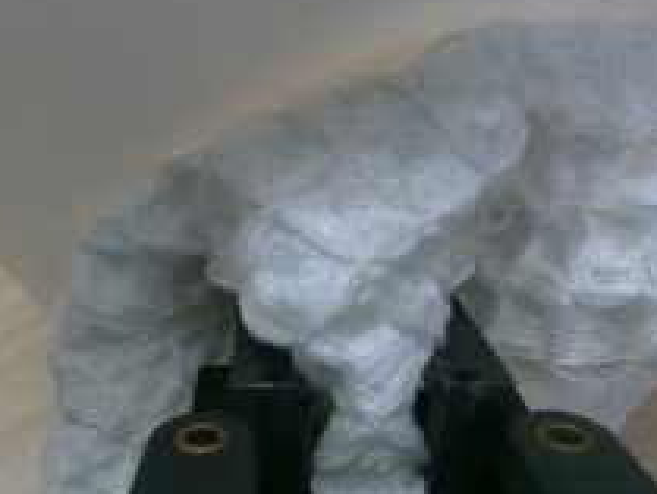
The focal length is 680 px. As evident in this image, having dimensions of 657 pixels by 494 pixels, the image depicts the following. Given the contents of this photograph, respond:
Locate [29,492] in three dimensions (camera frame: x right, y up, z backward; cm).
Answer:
(-6.6, -5.4, -14.4)

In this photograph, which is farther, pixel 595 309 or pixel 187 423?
pixel 595 309

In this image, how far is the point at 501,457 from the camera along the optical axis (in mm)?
72

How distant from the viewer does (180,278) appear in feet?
0.311

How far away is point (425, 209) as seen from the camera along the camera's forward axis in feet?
0.265

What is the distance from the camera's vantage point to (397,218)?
0.262 ft

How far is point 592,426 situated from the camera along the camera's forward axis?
0.073 meters

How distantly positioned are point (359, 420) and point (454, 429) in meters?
0.011

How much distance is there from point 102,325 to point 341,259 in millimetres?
39

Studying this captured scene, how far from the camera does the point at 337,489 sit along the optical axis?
0.261 feet

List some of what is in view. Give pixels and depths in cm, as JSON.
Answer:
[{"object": "cloth", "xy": [567, 202], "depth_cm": 9.3}]

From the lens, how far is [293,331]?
0.079 m

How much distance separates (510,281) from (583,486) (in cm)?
3.8

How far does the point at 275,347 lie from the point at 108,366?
0.095 feet

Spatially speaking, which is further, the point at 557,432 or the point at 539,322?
the point at 539,322

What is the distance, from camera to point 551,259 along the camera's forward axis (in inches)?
3.70

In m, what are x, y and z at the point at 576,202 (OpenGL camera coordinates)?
(0.033, 0.006, -0.093)
